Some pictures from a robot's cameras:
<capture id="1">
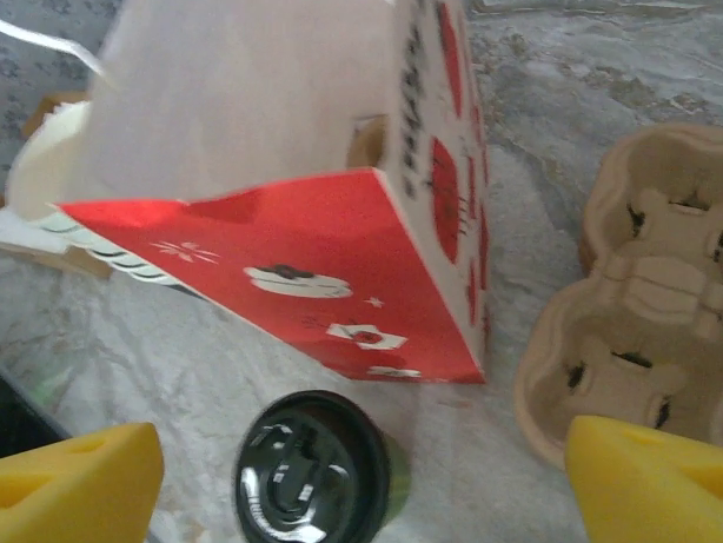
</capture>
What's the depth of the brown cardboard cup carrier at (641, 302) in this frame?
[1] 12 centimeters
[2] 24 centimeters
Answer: [2]
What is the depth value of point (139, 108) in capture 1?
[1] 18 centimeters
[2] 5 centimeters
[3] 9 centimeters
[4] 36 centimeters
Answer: [1]
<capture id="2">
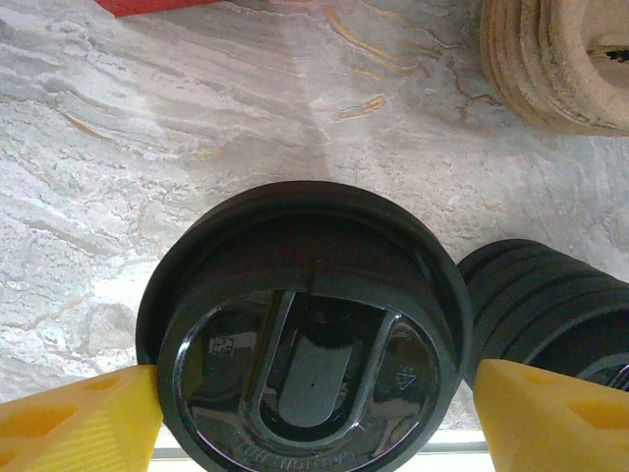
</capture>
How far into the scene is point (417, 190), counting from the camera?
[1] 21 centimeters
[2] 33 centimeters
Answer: [1]
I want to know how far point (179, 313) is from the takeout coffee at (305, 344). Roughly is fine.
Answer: 3 centimeters
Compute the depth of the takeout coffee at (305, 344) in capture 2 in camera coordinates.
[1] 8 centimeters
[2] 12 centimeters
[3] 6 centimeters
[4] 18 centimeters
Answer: [1]
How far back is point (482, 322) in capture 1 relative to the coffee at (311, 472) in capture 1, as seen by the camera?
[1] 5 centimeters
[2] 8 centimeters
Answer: [2]
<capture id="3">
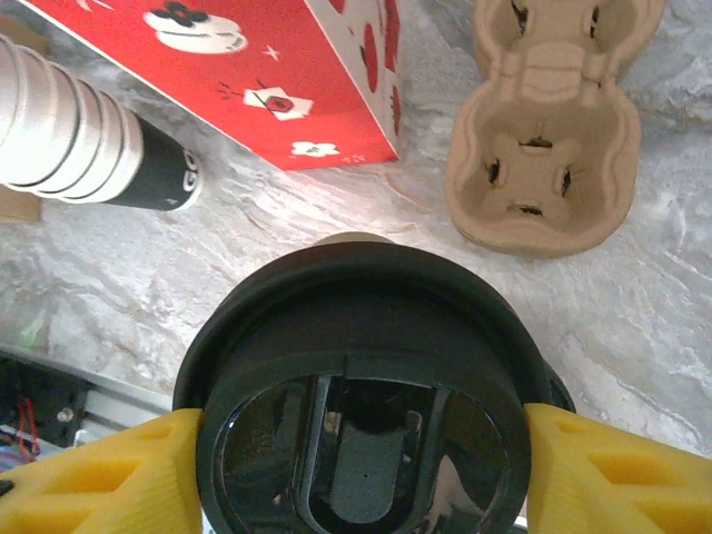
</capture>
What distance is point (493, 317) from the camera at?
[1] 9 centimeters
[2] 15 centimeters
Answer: [1]
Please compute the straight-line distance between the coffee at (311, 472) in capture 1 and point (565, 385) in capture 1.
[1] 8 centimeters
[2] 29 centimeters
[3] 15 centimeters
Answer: [3]
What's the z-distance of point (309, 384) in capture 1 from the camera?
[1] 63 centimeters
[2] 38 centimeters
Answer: [2]
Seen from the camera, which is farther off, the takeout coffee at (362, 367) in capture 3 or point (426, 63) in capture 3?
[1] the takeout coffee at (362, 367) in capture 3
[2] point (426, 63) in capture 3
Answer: [2]
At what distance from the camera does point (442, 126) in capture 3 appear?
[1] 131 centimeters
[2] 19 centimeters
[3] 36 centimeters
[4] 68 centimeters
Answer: [3]
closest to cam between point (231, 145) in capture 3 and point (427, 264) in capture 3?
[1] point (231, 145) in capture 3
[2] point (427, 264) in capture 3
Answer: [2]
